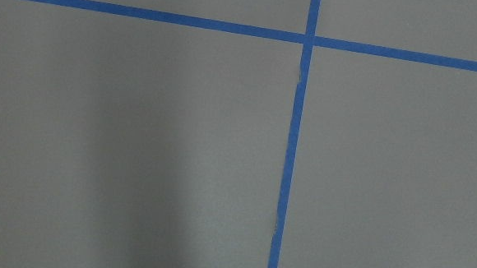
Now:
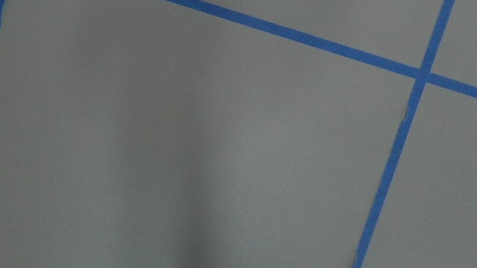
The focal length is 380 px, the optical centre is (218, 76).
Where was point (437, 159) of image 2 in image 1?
[335, 114]
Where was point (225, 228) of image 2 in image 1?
[151, 210]
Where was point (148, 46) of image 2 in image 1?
[53, 50]
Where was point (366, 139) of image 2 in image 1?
[268, 106]
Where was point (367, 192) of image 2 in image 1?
[277, 155]
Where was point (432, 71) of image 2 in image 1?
[316, 34]
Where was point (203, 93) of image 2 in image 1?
[111, 86]
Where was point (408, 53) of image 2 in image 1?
[292, 22]
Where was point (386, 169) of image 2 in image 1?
[290, 131]
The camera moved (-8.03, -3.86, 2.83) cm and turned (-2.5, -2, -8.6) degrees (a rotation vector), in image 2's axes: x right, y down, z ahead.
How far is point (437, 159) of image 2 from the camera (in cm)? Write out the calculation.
Match in image 1: (335, 114)
Lens distortion: small
With the camera's turn undone = (335, 114) rotated by (2.5, 2, 8.6) degrees = (343, 116)
Shift in x = 343 - 437 = -94 px
Pixels from centre = 343 - 218 = 125 px
Depth = (focal length * move right - pixels from centre * move ahead) / shift = (380 * (-8.03) - 125 * 2.83) / (-94) = (-3051.4 - 353.75) / (-94) = -3405.15 / (-94) = 36.2 cm
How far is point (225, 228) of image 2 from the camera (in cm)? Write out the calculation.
Match in image 1: (151, 210)
Lens distortion: small
With the camera's turn undone = (151, 210) rotated by (2.5, 2, 8.6) degrees = (148, 181)
Shift in x = 148 - 225 = -77 px
Pixels from centre = 148 - 218 = -70 px
Depth = (focal length * move right - pixels from centre * move ahead) / shift = (380 * (-8.03) - (-70) * 2.83) / (-77) = (-3051.4 - (-198.1)) / (-77) = -2853.3 / (-77) = 37.1 cm
